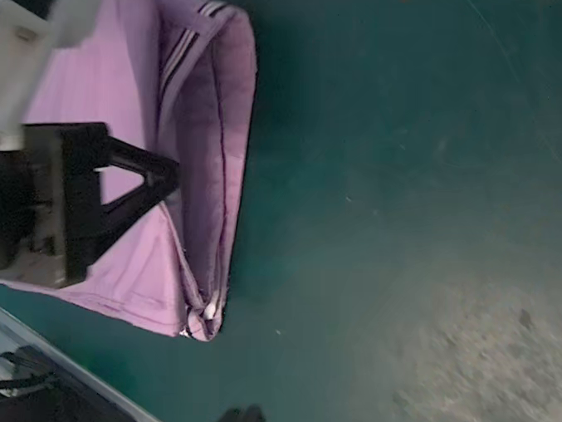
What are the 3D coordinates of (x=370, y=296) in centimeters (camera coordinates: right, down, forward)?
(5.1, 4.3, 31.2)

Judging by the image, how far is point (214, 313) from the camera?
39.8 centimetres

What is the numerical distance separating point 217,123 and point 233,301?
4.35 inches

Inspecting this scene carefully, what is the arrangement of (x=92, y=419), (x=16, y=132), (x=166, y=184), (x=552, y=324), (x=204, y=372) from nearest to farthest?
1. (x=552, y=324)
2. (x=16, y=132)
3. (x=166, y=184)
4. (x=204, y=372)
5. (x=92, y=419)

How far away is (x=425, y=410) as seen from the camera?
287mm

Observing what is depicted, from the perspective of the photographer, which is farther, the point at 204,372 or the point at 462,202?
the point at 204,372

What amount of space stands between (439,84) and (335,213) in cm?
9.5

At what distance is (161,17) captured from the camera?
1.191 ft

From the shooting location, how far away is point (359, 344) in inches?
12.52

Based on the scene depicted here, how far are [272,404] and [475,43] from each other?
0.24 metres

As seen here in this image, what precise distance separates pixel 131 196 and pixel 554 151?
222 millimetres

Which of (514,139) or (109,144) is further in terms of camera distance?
(109,144)

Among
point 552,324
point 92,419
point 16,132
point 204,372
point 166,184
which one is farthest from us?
point 92,419

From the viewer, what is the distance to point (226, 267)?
0.39m

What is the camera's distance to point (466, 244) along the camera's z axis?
26.8 centimetres

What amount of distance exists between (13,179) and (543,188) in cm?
23.9

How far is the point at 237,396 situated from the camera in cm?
39.0

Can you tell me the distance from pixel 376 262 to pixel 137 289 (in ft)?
0.64

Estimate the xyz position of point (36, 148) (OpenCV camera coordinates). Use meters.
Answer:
(-0.108, -0.029, 0.285)

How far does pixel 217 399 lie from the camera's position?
40.5 centimetres

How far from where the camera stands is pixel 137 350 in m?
0.47

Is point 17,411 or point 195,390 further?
point 17,411

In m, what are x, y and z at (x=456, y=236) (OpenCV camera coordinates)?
(0.089, 0.012, 0.272)
